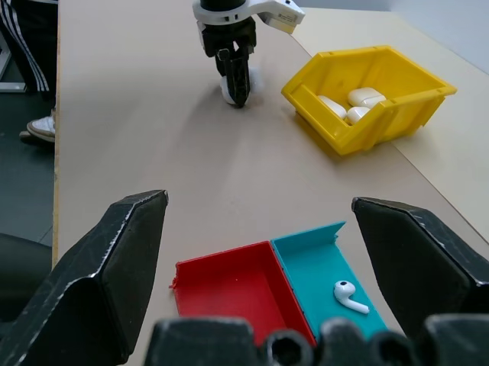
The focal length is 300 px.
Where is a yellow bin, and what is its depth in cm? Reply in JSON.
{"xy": [393, 120], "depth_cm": 33.5}
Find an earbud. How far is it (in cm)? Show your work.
Pixel: (344, 287)
Edge pixels: (338, 281), (357, 311)
Size in pixels = sqrt((357 - 338)^2 + (311 - 281)^2) = 36 px
Real size ≈ 2.6 cm
Distance from the camera = focal length * real size / size in pixels = 300 * 2.6 / 36 = 21.7 cm
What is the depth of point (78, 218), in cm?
24.9
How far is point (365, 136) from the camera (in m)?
0.341
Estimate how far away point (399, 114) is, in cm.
34.4
